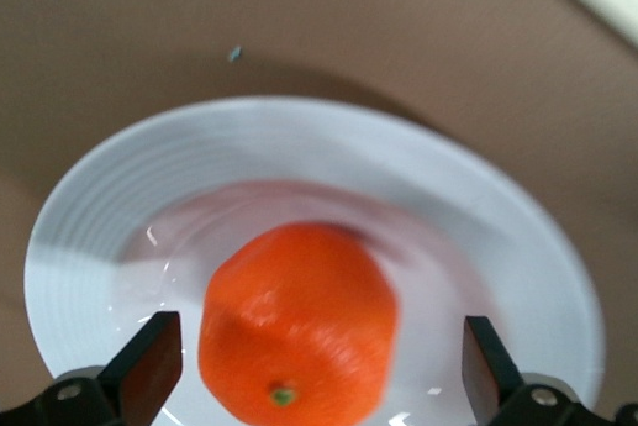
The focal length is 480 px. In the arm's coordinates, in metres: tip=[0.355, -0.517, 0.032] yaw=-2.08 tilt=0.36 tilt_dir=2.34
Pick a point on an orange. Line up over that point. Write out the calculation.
Orange: at (301, 329)
Where the gripper would land: (323, 341)
Gap right in the image ≈ -0.003 m
Gap up in the image ≈ 0.018 m
Image right, in the arm's axes = (cos(yaw), sin(yaw)) = (cos(-2.08), sin(-2.08)) = (-0.487, -0.873)
Image up, in the arm's axes = (-sin(yaw), cos(yaw)) = (0.873, -0.487)
Move = gap right × image right + gap up × image up = -0.003 × (-0.487, -0.873) + 0.018 × (0.873, -0.487) = (0.017, -0.006) m
New position = tip + move = (0.355, -0.517) + (0.017, -0.006) = (0.372, -0.523) m
Distance to move = √(0.017² + (-0.006)²) = 0.018 m
Lined up before moving (within 0.02 m)? 0.018 < 0.02, so yes
